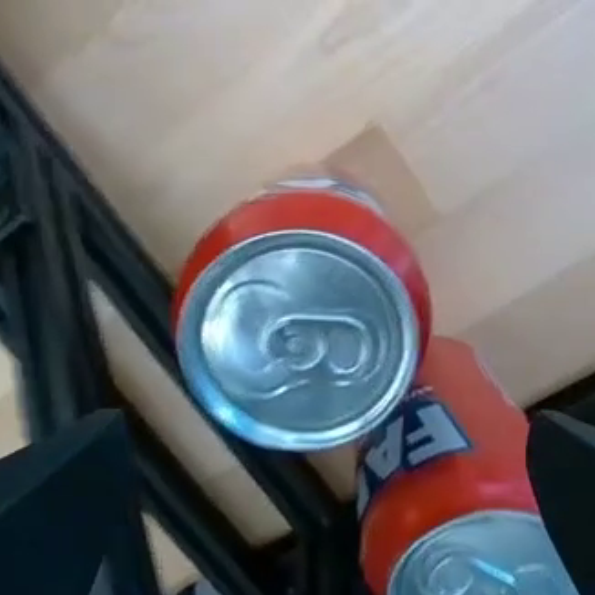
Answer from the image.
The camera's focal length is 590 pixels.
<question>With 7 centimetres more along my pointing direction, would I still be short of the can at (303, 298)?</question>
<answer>No</answer>
